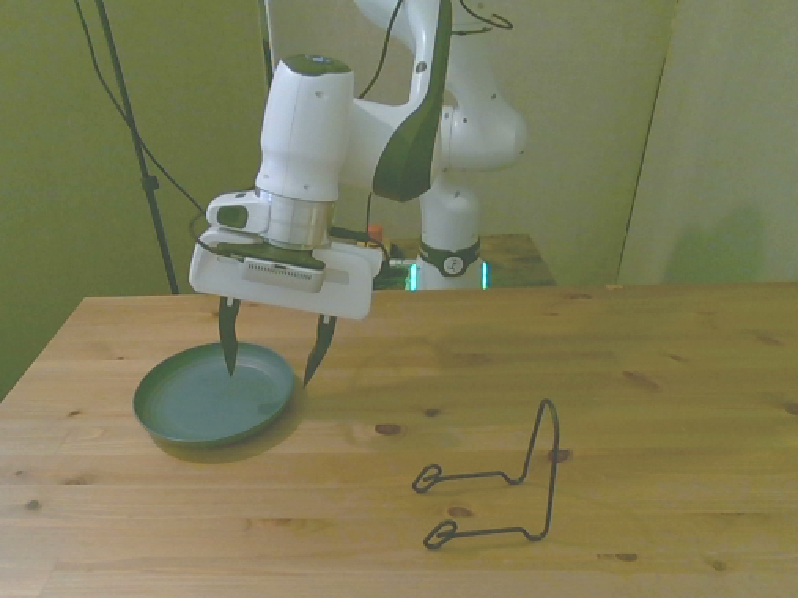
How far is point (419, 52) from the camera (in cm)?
68.0
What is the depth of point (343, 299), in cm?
67.0
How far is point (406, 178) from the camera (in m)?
0.648
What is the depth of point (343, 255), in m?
0.650
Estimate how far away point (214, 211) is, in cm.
61.8
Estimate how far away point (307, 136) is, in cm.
57.7
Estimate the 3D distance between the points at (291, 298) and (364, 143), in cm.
18.1
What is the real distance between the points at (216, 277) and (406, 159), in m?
0.238
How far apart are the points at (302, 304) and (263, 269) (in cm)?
5.7
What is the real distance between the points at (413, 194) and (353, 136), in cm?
9.0
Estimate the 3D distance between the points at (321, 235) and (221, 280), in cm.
12.3
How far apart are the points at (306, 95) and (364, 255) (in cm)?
17.1
